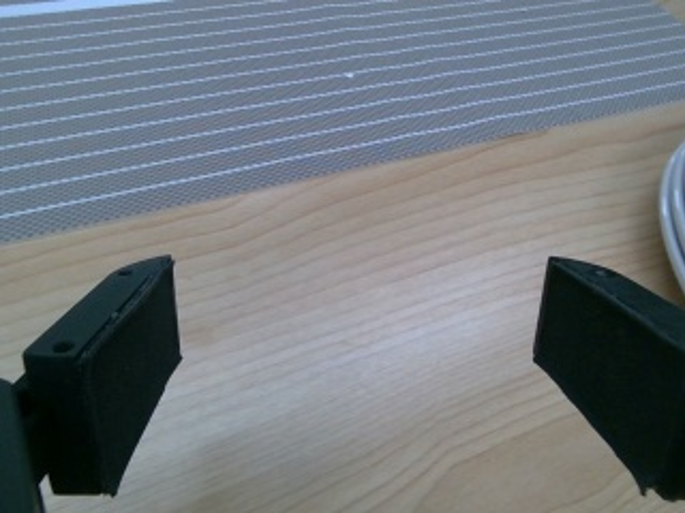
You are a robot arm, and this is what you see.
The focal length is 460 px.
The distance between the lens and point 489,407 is 15.6 cm.
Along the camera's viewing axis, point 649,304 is 7.7 cm out.
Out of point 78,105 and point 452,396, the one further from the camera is point 78,105.
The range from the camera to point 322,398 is 14.7 cm.
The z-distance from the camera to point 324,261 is 17.5 cm.
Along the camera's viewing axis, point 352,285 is 17.2 cm out.
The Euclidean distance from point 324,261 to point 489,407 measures 7.6 cm.
